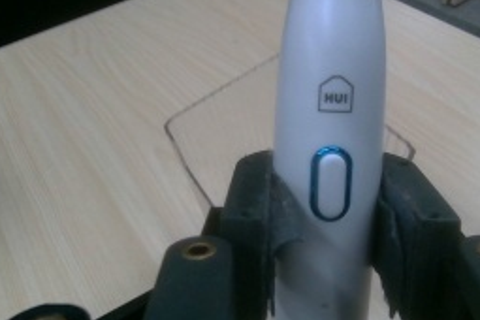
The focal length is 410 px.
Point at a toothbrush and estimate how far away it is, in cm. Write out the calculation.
Pixel: (332, 128)
Endpoints: (271, 154), (381, 158)
Size in the image = √((381 − 271)² + (158 − 154)²) = 110 px
Real size ≈ 2.4 cm
Depth = focal length × real size / size in the image = 410 × 2.4 / 110 = 8.9 cm
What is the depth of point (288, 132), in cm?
8.7
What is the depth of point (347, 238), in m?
0.088
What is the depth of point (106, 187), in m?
0.340
